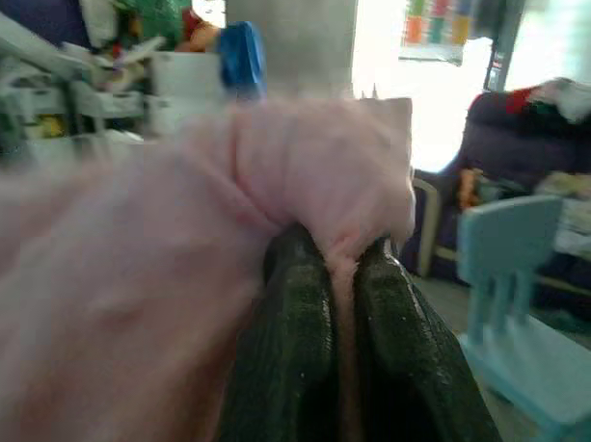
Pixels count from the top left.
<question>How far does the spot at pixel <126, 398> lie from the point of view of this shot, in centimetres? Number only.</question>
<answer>7.6</answer>
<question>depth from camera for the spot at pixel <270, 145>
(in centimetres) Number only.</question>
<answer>10.3</answer>
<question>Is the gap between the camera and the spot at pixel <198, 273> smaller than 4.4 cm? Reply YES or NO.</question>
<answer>NO</answer>
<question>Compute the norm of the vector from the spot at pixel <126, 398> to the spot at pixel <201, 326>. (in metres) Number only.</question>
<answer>0.019</answer>
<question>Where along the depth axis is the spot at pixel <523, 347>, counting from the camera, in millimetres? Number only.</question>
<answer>989</answer>
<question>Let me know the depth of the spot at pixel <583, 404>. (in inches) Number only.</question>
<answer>33.6</answer>
